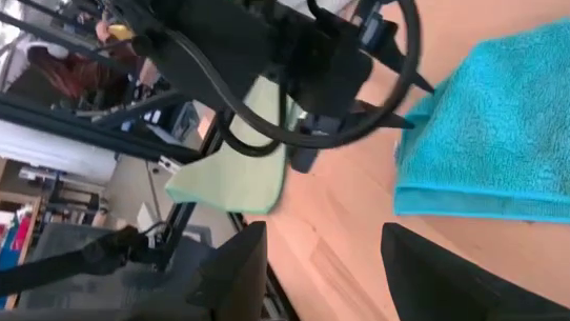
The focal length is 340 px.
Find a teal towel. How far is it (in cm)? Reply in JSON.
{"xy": [517, 151], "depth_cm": 26.3}
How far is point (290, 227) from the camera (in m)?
0.470
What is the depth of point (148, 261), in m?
0.778
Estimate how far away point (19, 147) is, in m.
4.567
